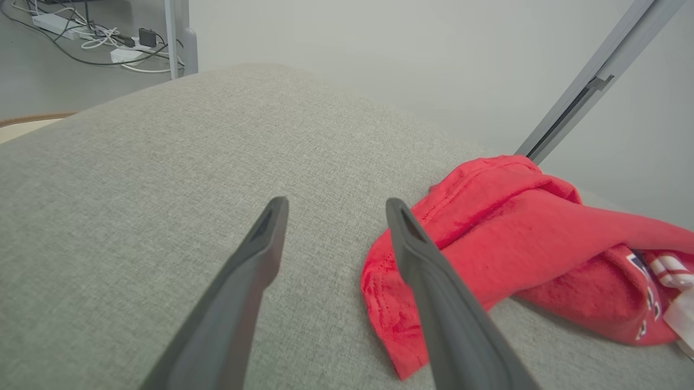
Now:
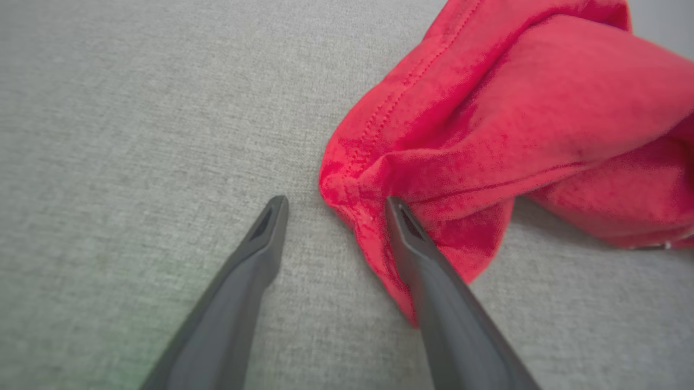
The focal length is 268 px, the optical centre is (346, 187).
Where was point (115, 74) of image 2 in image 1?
[338, 175]
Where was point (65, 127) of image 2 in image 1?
[321, 200]
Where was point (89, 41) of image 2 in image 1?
[317, 148]
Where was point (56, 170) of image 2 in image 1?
[322, 225]
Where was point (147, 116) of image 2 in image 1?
[360, 206]
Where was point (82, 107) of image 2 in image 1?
[326, 191]
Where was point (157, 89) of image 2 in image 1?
[361, 191]
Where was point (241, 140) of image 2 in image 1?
hidden
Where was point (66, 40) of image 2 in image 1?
[304, 143]
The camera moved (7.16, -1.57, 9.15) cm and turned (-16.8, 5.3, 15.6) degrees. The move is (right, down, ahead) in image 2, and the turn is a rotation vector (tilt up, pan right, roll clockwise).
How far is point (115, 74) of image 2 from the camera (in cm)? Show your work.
In image 1: (338, 175)
Lens distortion: too large to triangulate
Depth by eye ≈ 12.3 cm
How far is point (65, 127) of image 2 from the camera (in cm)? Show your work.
In image 1: (321, 200)
Lens distortion: too large to triangulate
Depth by eye ≈ 10.3 cm
